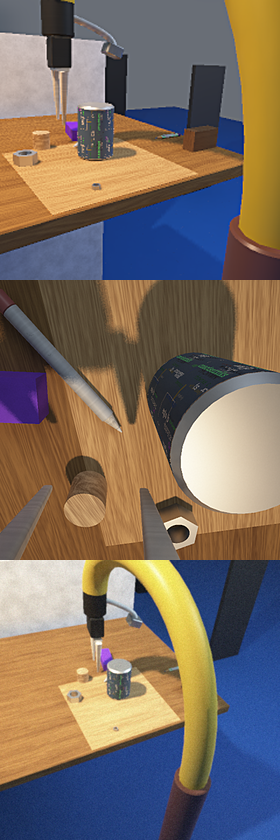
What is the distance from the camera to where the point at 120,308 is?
0.185 meters

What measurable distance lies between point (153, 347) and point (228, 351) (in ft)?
0.208

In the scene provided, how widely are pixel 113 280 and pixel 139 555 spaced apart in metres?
0.283

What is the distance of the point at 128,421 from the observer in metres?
0.219

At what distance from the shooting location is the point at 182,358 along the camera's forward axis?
17.9 centimetres

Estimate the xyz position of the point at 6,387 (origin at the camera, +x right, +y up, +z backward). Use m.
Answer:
(-0.102, 0.025, -0.173)

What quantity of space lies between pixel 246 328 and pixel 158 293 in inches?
3.02

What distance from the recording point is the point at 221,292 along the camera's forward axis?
0.187 meters

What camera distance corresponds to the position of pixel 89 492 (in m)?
0.203

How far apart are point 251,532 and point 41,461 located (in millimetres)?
243

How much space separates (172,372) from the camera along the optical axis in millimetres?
161

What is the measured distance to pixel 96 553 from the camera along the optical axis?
0.274 metres

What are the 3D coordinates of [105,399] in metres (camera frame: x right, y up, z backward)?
(-0.031, 0.018, -0.209)

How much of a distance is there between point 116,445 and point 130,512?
0.269 feet

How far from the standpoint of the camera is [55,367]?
0.185 meters

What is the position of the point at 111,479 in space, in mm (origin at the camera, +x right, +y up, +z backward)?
(-29, -60, -239)

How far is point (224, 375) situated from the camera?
108 mm
